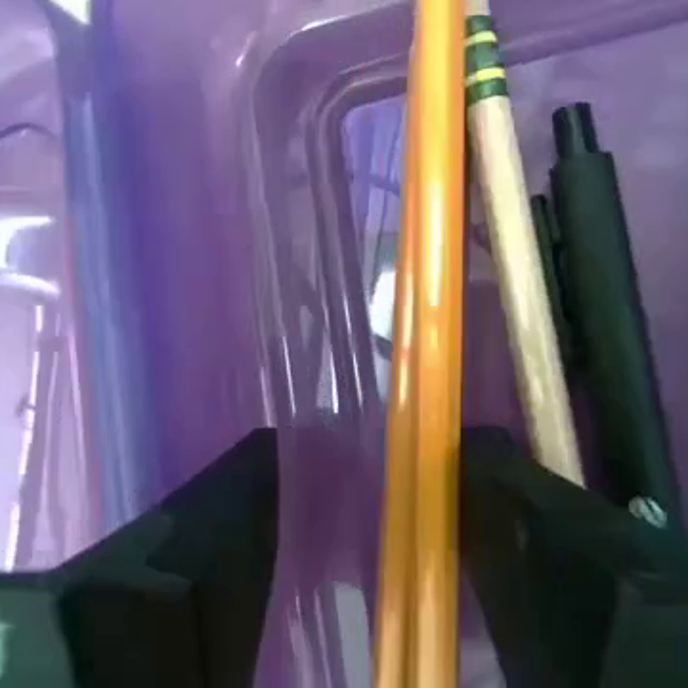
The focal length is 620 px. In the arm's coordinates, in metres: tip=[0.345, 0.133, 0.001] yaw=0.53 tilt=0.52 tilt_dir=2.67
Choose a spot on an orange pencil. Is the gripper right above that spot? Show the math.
Orange pencil: at (423, 287)
Going straight down, the gripper lands at: (368, 458)
Error right in the picture ~ 0.011 m
Error up in the picture ~ 0.027 m
Picture right, in the arm's axes = (cos(yaw), sin(yaw)) = (cos(0.53), sin(0.53)) = (0.863, 0.506)
Picture up, in the arm's axes = (-sin(yaw), cos(yaw)) = (-0.506, 0.863)
Move = error right * picture right + error up * picture up = 0.011 * (0.863, 0.506) + 0.027 * (-0.506, 0.863) = (-0.004, 0.029) m
Target = tip + move = (0.345, 0.133) + (-0.004, 0.029) = (0.341, 0.162) m
Distance to move = sqrt((-0.004)**2 + 0.029**2) = 0.029 m
Lined up (within 0.02 m)? 0.029 >= 0.02, so no
